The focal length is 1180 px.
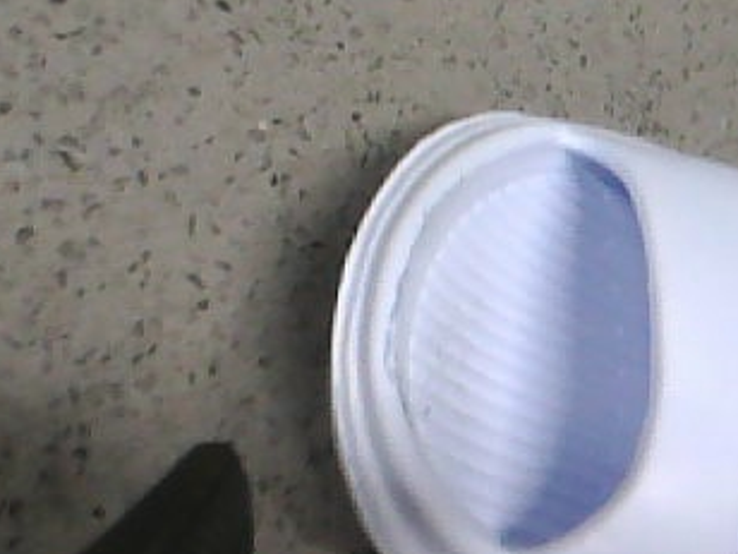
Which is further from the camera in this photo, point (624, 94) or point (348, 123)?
point (624, 94)

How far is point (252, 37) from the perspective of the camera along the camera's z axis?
0.735ft

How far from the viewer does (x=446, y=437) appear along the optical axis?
0.604 ft

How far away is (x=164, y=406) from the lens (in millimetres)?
196

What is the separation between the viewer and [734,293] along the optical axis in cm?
19.9

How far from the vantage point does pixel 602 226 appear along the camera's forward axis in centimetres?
21.2

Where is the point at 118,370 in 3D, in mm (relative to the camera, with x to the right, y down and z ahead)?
(-39, 14, 194)

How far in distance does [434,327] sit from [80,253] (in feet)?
0.190

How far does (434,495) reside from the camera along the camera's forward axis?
17.9 cm

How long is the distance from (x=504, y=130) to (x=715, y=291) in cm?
4.7

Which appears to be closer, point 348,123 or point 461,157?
point 461,157

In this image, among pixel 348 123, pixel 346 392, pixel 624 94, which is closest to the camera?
pixel 346 392

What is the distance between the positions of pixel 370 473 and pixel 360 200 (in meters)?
0.063

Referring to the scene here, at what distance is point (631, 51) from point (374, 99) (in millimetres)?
75

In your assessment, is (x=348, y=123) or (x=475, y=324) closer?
(x=475, y=324)

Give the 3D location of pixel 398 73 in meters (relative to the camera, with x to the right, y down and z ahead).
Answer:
(0.006, -0.041, 0.238)

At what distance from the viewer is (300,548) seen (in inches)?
7.86

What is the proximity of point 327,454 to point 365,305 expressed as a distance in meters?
0.036

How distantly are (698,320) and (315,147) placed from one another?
78 millimetres

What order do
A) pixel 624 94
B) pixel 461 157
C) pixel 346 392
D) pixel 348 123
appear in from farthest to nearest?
pixel 624 94 > pixel 348 123 > pixel 461 157 > pixel 346 392

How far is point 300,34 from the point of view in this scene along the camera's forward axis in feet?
0.751

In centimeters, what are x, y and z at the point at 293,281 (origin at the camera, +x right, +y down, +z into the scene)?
(-1.3, 0.1, 21.3)

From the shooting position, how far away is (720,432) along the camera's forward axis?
189 mm
